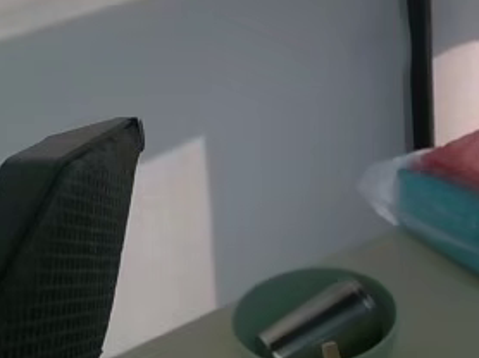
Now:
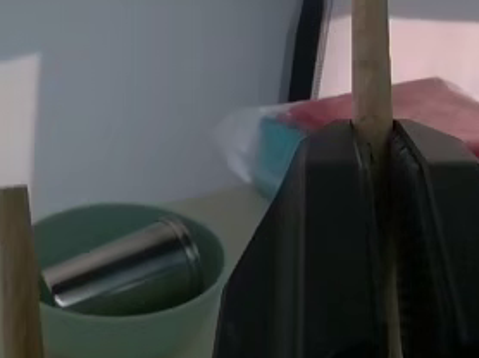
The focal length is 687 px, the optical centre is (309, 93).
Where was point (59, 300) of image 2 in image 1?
[277, 355]
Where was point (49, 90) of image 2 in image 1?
[215, 168]
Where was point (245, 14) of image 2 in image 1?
[363, 66]
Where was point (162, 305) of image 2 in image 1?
[354, 349]
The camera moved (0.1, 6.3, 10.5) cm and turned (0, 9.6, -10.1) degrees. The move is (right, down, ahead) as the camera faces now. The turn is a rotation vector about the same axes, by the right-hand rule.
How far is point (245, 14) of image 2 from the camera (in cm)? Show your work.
Match in image 1: (363, 66)
Lens distortion: small
With the camera's turn undone = (363, 66) rotated by (0, -9.6, 10.1) degrees = (252, 66)
Parallax in y = 66 - 14 = 52 px
Pixels from centre = 66 - 93 = -27 px
Depth = (focal length * move down - pixels from centre * move ahead) / parallax = (687 * 6.3 - (-27) * 10.5) / 52 = (4328.1 - (-283.5)) / 52 = 4611.6 / 52 = 88.7 cm
